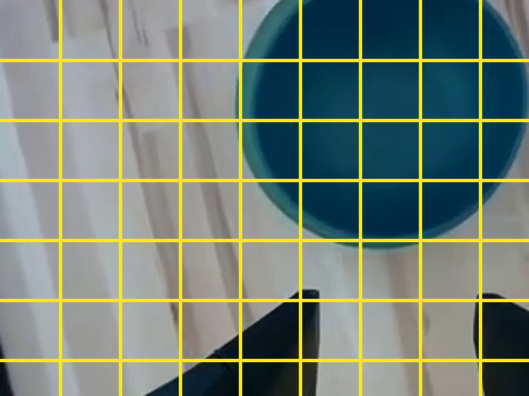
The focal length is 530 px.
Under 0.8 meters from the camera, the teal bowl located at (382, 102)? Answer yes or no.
Yes.
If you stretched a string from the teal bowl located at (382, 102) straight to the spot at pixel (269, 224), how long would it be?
0.125 meters.
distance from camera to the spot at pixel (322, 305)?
0.384 meters.
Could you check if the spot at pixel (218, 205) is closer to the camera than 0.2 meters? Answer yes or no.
No.
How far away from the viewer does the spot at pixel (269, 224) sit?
0.397 meters.
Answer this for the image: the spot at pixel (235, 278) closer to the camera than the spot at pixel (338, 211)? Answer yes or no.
No.
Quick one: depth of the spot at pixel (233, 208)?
0.404 meters.
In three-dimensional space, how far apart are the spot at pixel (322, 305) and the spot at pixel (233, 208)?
0.097 meters.
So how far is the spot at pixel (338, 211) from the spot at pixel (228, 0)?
0.203 meters.
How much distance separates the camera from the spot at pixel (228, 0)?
0.414 meters.
